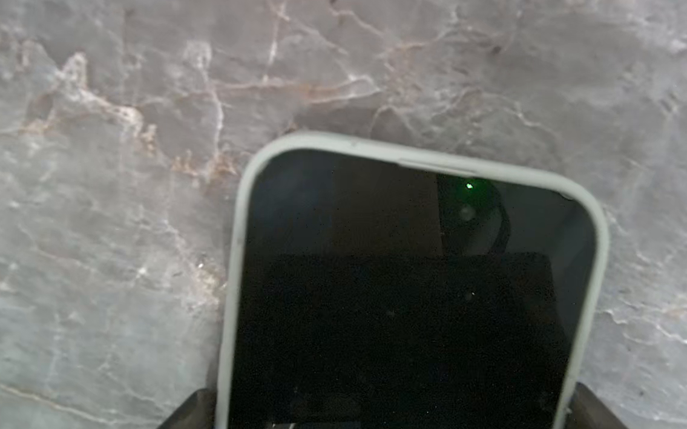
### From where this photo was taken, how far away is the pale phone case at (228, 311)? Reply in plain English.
Approximately 87 mm.

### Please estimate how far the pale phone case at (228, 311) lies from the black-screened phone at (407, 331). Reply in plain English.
Estimated: 37 mm.

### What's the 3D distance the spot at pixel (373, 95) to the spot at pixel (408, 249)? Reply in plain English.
Somewhere around 30 mm.

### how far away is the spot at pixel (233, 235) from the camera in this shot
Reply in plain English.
The spot at pixel (233, 235) sits about 85 mm away.

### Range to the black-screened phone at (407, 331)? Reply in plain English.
It's about 85 mm away.

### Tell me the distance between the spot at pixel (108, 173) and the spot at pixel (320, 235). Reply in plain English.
About 46 mm, straight-line.

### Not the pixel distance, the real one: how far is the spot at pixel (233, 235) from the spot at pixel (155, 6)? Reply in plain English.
Around 44 mm, point to point.

